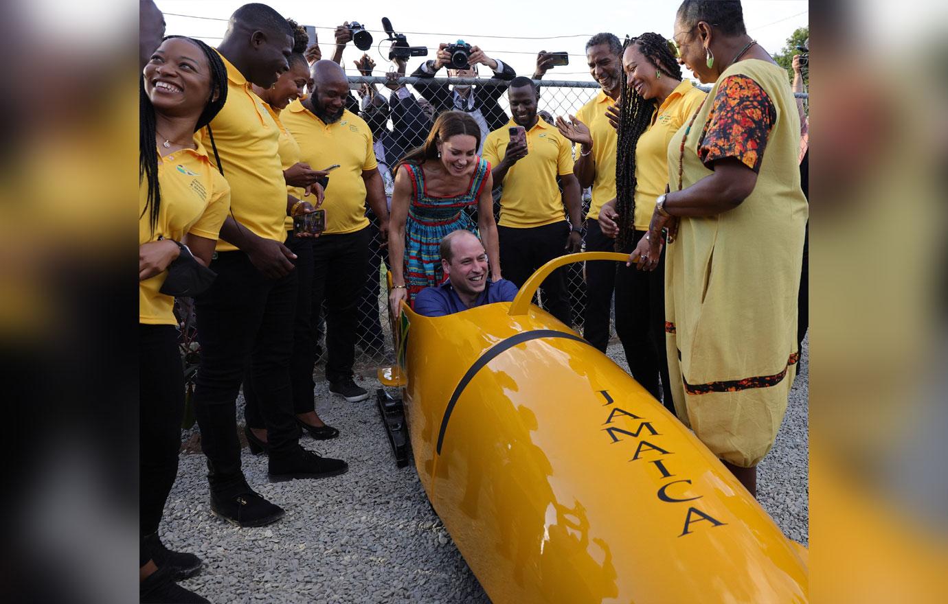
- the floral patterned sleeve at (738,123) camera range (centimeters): 214.5
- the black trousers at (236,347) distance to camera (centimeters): 273.6
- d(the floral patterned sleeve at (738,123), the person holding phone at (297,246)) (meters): 1.864
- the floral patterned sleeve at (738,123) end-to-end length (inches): 10.2
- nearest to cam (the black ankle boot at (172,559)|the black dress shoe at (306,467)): black ankle boot
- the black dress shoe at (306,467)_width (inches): 4.6
